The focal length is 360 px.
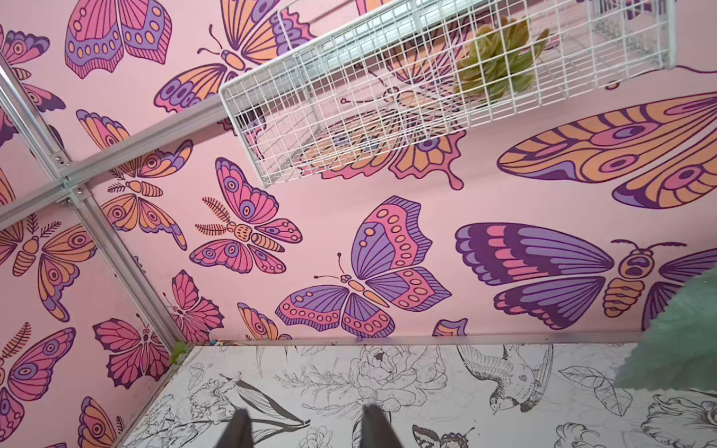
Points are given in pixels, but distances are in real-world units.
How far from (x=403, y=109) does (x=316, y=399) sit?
0.390 meters

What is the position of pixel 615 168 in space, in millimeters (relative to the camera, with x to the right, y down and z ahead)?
(260, -54, 414)

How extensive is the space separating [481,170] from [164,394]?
0.643 meters

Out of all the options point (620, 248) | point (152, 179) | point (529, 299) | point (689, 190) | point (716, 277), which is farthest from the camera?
point (152, 179)

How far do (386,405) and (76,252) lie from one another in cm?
60.6

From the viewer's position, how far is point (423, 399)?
472 millimetres

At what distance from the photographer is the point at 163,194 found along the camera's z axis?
0.581 meters

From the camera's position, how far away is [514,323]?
1.749ft

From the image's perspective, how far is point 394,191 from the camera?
1.578 feet

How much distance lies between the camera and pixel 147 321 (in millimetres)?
721

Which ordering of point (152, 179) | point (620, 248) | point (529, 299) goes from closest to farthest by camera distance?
1. point (620, 248)
2. point (529, 299)
3. point (152, 179)

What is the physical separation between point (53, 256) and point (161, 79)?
37.5 cm

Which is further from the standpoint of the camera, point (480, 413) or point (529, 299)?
point (529, 299)

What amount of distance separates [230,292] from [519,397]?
48.4cm

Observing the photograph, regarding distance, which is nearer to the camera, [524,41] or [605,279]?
[524,41]

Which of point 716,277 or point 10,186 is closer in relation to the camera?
point 716,277

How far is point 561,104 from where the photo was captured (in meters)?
0.397

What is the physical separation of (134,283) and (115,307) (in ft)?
0.181

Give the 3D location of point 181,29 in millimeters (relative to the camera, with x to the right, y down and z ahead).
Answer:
(-232, -236, 438)

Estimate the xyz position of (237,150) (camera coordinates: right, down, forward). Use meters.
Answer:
(-0.180, -0.101, 0.506)

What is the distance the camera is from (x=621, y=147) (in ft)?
1.325

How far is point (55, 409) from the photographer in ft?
1.769

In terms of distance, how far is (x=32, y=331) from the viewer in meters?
0.524
